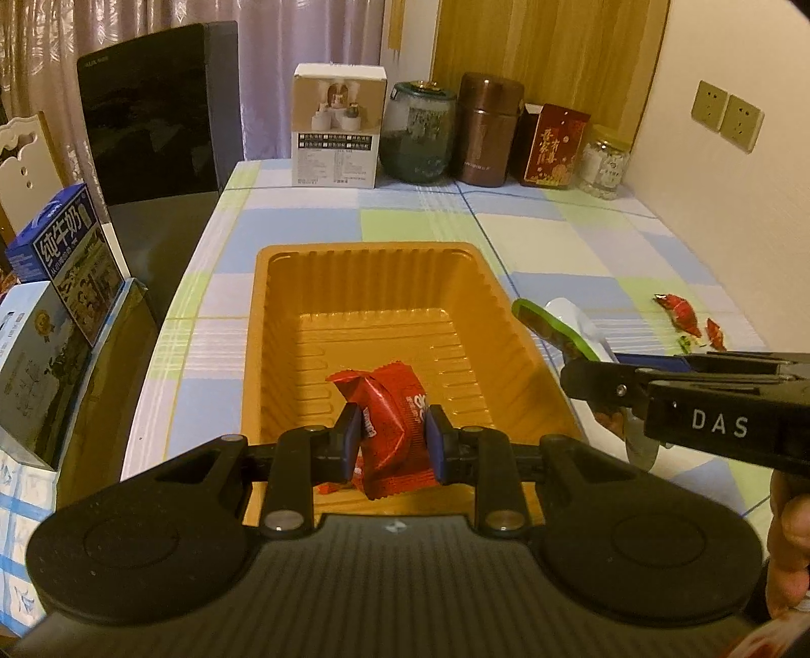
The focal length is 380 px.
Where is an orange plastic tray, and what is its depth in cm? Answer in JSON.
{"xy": [330, 309], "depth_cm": 36.8}
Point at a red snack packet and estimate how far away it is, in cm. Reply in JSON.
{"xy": [392, 460], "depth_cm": 13.9}
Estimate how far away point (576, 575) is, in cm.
4.3
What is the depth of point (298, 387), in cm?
30.4
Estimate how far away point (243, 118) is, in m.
1.293
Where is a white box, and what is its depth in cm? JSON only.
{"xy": [338, 101], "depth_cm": 46.9}
